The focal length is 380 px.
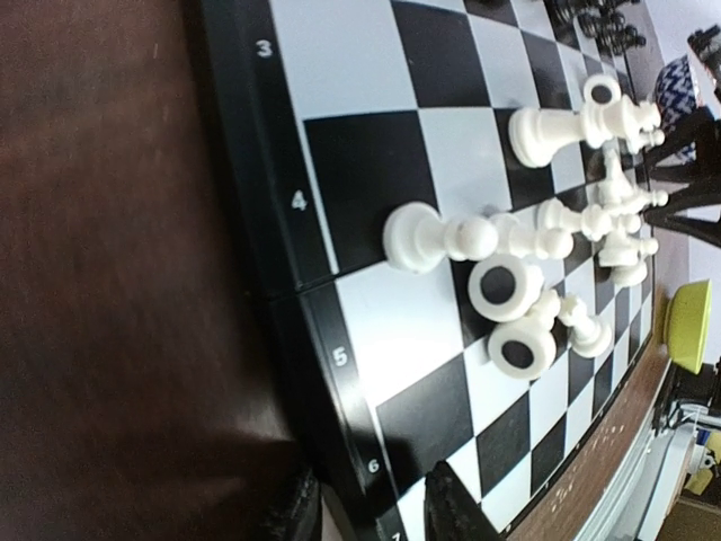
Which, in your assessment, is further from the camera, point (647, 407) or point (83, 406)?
point (647, 407)

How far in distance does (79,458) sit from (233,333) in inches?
1.87

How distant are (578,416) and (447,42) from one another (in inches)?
7.00

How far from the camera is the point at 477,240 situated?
0.086m

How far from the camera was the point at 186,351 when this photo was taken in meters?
0.075

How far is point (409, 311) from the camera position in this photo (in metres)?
0.095

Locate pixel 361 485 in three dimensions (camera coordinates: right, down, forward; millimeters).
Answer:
(-2, 52, 88)

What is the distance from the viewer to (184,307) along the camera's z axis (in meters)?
0.074

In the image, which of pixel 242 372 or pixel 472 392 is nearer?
pixel 242 372

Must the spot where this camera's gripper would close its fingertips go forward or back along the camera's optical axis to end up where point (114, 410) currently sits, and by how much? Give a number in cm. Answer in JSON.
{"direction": "back", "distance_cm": 2.8}

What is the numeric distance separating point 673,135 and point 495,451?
25.4 centimetres

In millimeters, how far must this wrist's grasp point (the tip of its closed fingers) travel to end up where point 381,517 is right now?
14

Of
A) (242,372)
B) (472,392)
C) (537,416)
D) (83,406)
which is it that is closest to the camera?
(83,406)

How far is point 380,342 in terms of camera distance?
90mm

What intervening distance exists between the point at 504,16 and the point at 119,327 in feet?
0.537

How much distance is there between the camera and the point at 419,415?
9.8cm

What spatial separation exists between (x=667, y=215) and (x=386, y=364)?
0.227m

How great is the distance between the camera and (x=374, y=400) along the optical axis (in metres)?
0.089

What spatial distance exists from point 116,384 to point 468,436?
100mm

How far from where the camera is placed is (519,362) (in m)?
0.109

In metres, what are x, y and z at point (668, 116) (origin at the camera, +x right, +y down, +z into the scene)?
(0.270, -0.149, 0.249)

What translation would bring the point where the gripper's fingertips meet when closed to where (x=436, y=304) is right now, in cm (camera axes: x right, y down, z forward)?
(1.7, -4.7, 0.8)

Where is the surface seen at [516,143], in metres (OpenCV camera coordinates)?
(0.050, -0.047, 0.118)

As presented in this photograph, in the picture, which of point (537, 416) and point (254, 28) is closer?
point (254, 28)

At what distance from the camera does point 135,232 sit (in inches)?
2.62

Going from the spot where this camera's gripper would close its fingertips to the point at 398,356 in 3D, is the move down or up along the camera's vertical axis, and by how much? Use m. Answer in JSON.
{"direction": "up", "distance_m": 0.034}

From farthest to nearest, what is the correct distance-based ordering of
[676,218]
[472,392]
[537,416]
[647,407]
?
[647,407] > [676,218] > [537,416] > [472,392]
